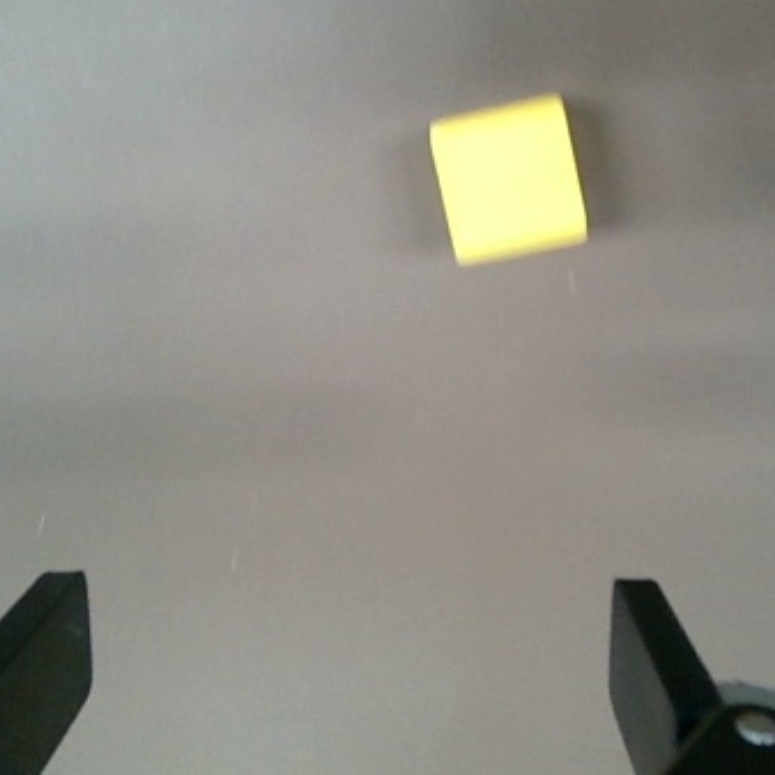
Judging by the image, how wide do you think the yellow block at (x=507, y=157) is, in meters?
0.048 m
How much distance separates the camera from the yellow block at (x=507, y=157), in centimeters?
31.6 cm
